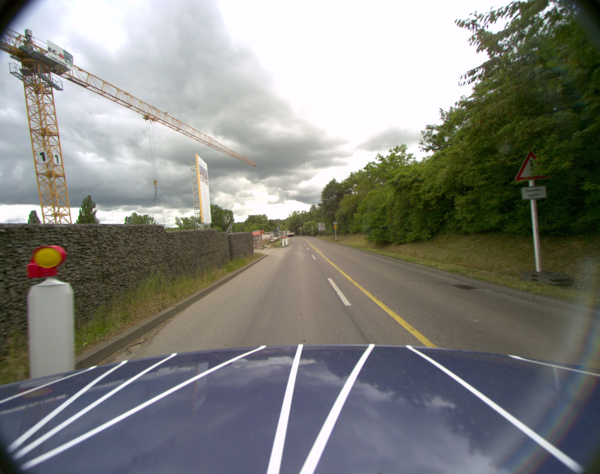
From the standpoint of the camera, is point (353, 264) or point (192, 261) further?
point (353, 264)

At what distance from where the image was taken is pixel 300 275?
29.9 ft

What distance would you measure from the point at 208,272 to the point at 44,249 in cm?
507

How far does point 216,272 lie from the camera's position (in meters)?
8.70

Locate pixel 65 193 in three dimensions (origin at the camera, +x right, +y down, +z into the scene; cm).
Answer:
(-2990, -579, 2672)

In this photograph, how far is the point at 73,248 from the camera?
141 inches

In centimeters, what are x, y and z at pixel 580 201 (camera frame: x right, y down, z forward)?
(791, -107, 596)

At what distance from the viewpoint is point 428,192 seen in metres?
9.80

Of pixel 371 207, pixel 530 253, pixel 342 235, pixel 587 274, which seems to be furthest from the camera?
pixel 342 235

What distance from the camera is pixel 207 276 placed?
24.8ft

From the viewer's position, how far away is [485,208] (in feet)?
19.7

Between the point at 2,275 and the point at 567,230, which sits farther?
the point at 567,230

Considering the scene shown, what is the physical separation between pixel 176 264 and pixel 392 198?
1298 centimetres

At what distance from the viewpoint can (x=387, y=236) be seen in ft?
49.1

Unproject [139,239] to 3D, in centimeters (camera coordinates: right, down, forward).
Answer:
(-390, 0, 509)

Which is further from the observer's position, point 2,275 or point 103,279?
point 103,279

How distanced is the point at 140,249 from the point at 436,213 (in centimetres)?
1254

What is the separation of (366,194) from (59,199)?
37231 millimetres

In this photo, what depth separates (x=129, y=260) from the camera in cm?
473

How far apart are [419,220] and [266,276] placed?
8.80 meters

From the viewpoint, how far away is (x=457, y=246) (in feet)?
31.1

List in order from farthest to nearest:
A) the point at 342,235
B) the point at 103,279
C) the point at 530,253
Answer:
1. the point at 342,235
2. the point at 530,253
3. the point at 103,279

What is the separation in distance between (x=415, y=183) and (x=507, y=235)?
4.29 meters
